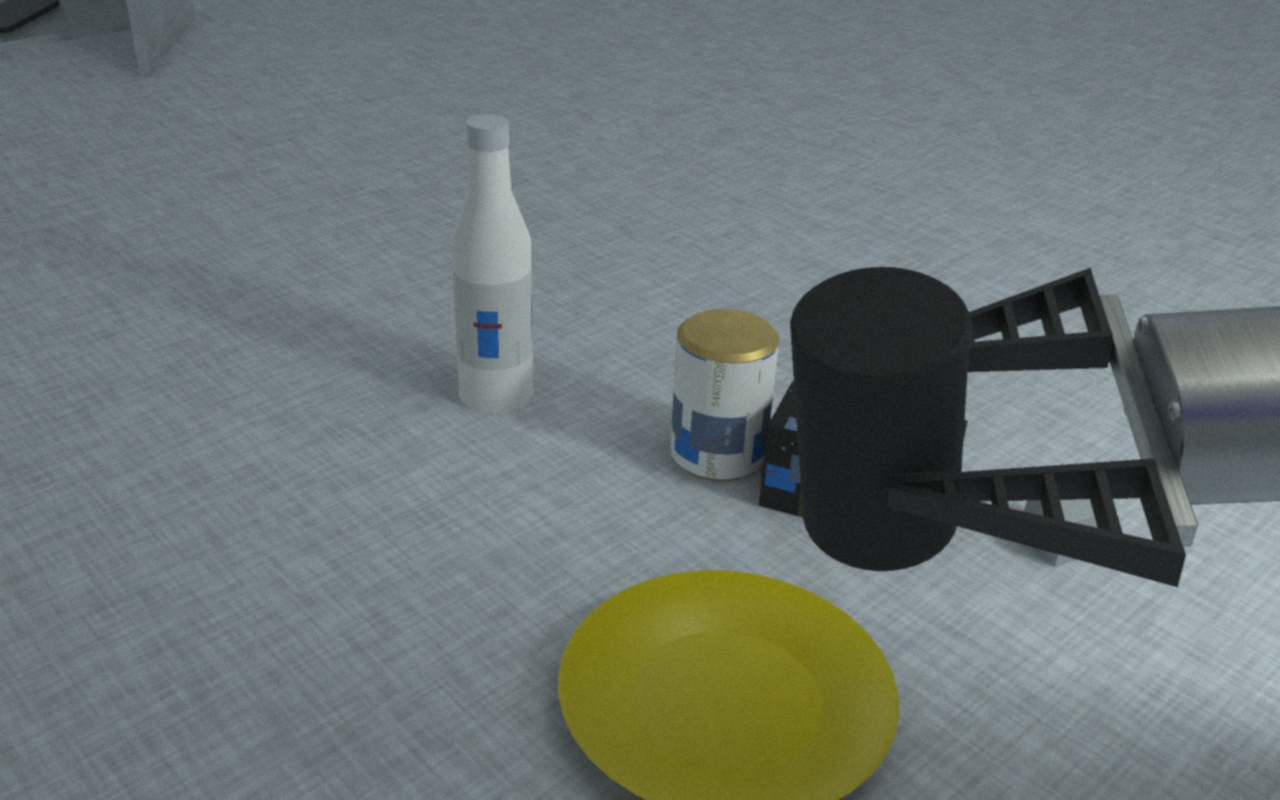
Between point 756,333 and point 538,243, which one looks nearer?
point 756,333

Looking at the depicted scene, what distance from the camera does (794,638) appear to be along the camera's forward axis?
777 millimetres

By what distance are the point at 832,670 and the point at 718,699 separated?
7.4 centimetres

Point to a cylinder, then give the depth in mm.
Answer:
(877, 408), 315 mm

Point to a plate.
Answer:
(728, 690)

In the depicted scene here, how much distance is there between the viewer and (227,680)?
2.431 feet

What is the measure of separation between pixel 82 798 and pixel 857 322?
545mm

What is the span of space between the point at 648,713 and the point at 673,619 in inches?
3.03

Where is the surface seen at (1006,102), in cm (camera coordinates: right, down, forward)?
(49.2, -39.9, 166.9)

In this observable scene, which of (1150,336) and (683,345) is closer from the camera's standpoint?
(1150,336)

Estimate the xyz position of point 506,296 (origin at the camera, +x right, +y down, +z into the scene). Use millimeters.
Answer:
(-101, -78, 939)

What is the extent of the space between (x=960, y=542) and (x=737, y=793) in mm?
291

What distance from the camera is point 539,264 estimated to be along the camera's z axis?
3.988 feet

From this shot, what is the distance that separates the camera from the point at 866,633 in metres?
0.77

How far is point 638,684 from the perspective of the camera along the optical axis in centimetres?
74.5

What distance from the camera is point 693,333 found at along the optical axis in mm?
890

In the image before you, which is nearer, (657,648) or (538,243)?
(657,648)

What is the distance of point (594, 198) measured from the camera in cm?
135.4

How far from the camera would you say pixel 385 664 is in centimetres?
75.7
